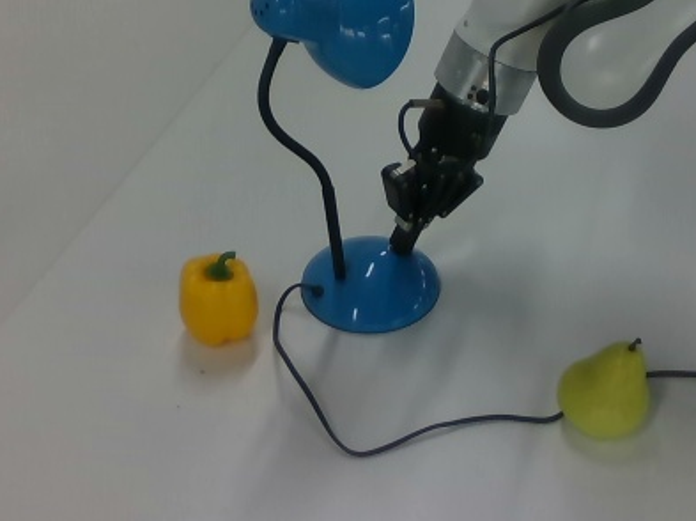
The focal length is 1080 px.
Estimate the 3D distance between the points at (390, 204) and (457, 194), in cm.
7.5
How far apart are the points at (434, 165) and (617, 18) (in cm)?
24.8
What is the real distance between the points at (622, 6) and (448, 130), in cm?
21.4
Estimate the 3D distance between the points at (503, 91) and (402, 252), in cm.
20.6
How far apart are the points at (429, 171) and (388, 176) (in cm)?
4.0
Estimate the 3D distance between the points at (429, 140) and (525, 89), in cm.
9.9
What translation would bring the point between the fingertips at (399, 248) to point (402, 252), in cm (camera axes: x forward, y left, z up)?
-1.2, -0.3, -0.3
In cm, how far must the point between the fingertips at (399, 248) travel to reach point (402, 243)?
1.5
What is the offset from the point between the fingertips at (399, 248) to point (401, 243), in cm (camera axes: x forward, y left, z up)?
-1.6, -0.1, 0.6
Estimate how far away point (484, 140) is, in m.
0.992
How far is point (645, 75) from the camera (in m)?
0.832
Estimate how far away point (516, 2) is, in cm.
91.9
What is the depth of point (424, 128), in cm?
100.4
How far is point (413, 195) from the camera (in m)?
1.045
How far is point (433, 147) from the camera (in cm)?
99.7
